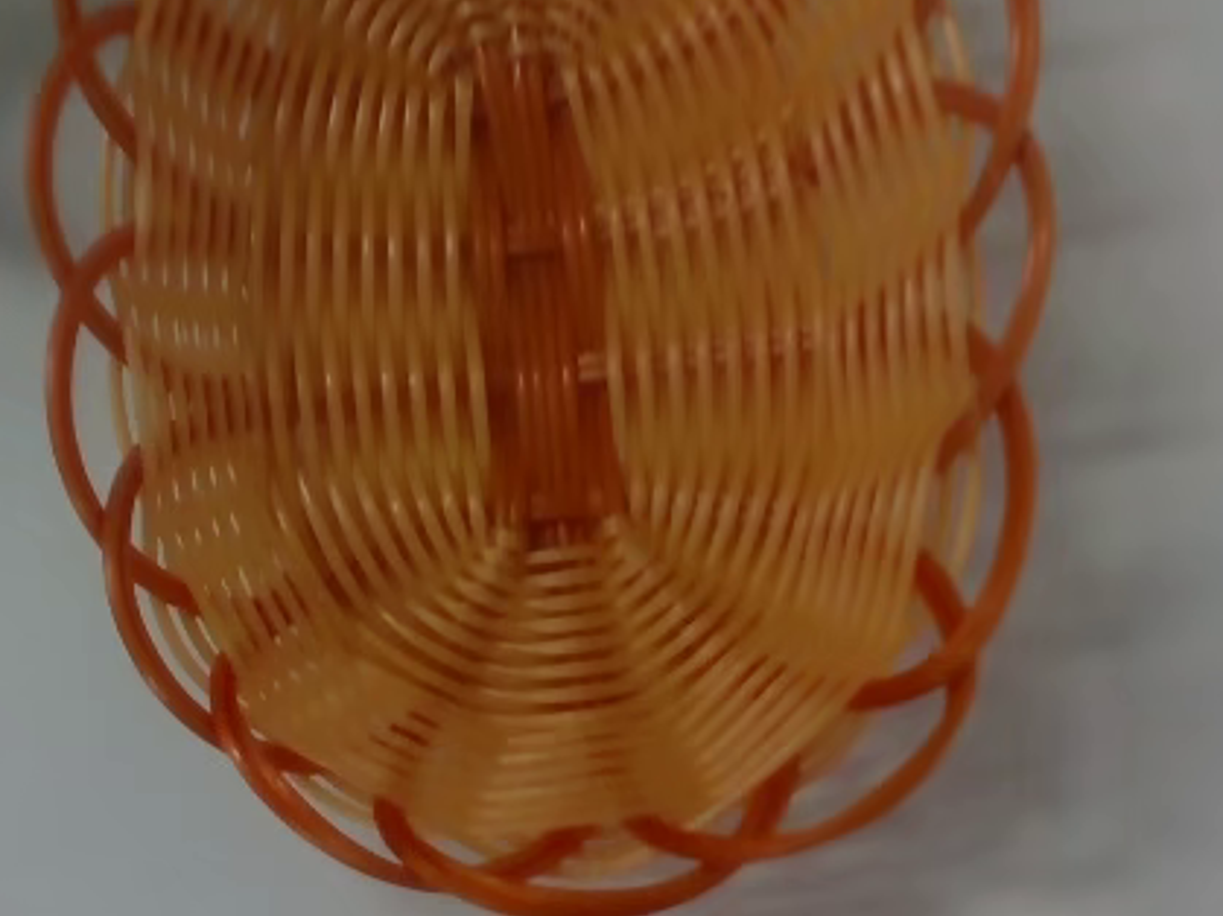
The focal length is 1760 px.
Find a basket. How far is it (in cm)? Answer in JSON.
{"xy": [526, 293], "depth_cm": 24.6}
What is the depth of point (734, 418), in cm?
23.4
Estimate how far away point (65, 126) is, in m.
0.266
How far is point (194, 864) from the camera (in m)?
0.235
